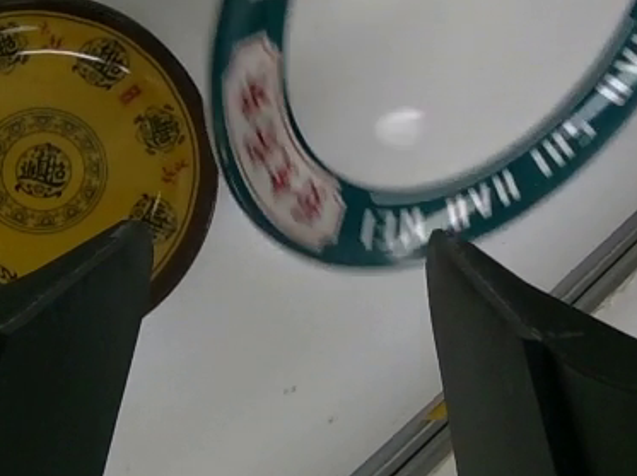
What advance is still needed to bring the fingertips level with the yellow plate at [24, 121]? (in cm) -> 11.2 cm
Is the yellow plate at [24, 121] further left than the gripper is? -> yes
